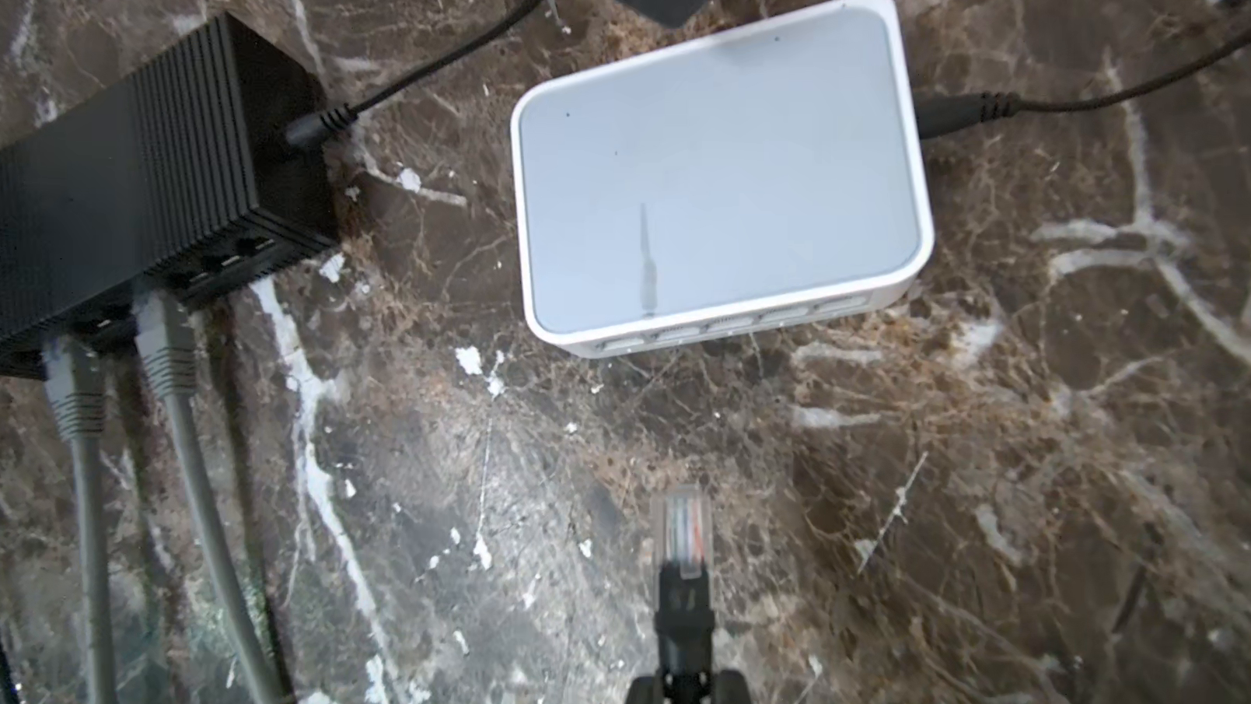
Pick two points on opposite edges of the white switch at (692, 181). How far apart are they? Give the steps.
Real size ≈ 10.3 cm
Edges: (518, 213), (917, 141)
Size in pixels = √((917 - 518)² + (213 - 141)²) = 405 px
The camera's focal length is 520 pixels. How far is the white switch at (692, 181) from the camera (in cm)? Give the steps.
Distance from the camera = focal length × real size / size in pixels = 520 × 10.3 / 405 = 13.2 cm
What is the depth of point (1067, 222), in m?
0.135
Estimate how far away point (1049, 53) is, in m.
0.139
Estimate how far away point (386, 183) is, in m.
0.179
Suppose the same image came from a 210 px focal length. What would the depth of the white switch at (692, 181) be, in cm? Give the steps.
Distance from the camera = focal length × real size / size in pixels = 210 × 10.3 / 405 = 5.3 cm
